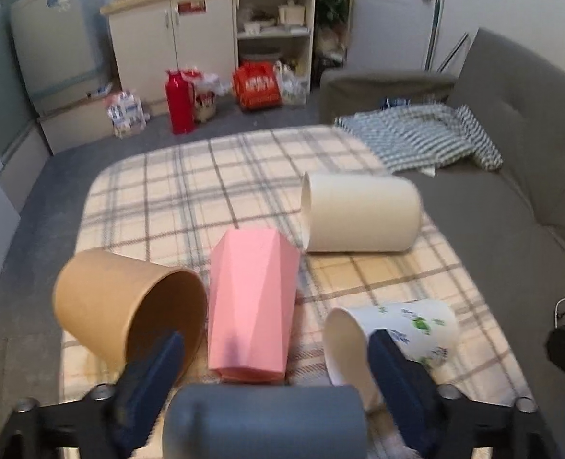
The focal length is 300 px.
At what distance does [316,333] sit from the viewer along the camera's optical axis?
220 mm

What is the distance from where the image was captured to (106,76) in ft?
4.428

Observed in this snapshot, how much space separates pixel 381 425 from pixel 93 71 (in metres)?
1.841

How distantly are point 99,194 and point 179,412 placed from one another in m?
0.313

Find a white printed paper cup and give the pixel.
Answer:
[396, 335]

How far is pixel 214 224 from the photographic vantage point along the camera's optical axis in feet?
0.968

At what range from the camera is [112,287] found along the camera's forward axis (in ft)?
0.481

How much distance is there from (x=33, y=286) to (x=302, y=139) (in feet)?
3.546

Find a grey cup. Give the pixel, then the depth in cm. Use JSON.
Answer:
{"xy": [266, 440], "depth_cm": 10.9}

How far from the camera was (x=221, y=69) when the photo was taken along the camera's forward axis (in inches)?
61.23

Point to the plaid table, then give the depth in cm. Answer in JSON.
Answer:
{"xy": [170, 195], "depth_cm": 32.5}

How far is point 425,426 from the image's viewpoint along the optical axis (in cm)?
5.8

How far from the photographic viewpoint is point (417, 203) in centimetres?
23.6

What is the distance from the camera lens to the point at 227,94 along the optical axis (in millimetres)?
1719

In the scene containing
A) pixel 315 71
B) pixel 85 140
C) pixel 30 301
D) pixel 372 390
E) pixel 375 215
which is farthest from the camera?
pixel 315 71

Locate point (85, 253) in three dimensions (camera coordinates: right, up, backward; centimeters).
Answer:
(-14.0, -1.4, -17.5)

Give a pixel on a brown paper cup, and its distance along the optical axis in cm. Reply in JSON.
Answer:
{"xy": [126, 310], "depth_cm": 13.7}

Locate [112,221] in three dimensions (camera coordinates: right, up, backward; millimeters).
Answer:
(-193, 13, -296)

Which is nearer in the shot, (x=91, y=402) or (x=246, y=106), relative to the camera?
(x=91, y=402)

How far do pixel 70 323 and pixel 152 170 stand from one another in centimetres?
24.9

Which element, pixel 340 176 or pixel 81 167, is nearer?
pixel 340 176

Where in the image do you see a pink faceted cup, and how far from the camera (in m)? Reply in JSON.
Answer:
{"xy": [253, 297], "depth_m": 0.177}

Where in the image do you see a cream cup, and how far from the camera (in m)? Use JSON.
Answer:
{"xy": [362, 217], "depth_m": 0.231}
